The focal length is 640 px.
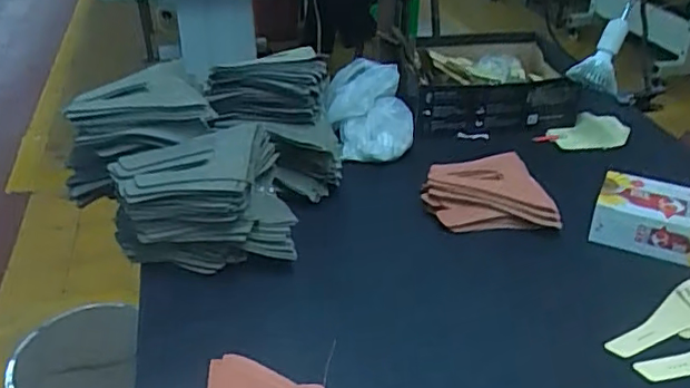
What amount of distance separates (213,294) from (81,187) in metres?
0.275

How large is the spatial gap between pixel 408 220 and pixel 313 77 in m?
0.268

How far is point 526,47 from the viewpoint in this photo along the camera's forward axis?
1382 mm

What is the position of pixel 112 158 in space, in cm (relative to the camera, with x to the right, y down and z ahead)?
(-32.7, -4.9, 89.6)

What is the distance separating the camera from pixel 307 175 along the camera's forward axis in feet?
3.346

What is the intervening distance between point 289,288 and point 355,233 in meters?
0.153

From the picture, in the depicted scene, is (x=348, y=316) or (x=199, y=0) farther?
(x=199, y=0)

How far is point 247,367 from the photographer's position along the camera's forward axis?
601 mm

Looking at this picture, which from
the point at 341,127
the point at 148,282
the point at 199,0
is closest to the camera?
the point at 148,282

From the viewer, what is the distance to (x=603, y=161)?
1186 mm

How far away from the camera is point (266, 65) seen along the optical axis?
101.3 cm

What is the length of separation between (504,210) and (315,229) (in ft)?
0.967

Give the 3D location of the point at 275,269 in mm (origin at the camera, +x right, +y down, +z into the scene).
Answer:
(-98, 106, 901)

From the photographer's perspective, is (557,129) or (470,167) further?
(557,129)

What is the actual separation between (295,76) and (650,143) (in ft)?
2.448

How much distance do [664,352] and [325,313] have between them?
0.436 meters

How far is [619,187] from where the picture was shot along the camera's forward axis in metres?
0.964

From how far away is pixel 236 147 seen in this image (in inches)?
35.58

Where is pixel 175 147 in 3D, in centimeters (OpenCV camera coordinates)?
(-24.5, -6.7, 91.9)

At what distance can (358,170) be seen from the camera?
1.121 m

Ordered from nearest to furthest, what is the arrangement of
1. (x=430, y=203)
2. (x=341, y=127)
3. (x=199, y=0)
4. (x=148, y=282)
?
(x=148, y=282) < (x=430, y=203) < (x=341, y=127) < (x=199, y=0)

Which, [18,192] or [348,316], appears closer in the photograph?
[348,316]

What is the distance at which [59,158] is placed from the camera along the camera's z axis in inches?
93.42
